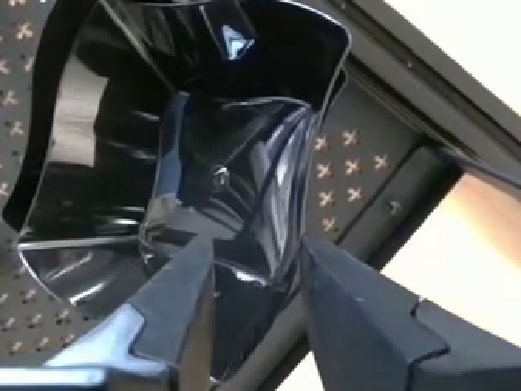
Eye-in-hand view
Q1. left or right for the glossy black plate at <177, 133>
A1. left

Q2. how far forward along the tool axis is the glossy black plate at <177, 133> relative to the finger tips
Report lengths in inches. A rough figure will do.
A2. 2

